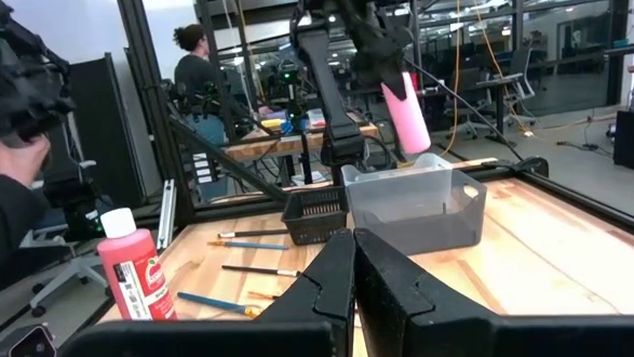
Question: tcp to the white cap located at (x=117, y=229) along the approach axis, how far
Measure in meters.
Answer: 0.185 m

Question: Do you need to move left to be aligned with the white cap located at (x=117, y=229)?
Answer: yes

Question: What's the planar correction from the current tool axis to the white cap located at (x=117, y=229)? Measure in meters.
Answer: 0.199 m to the left, 0.087 m down

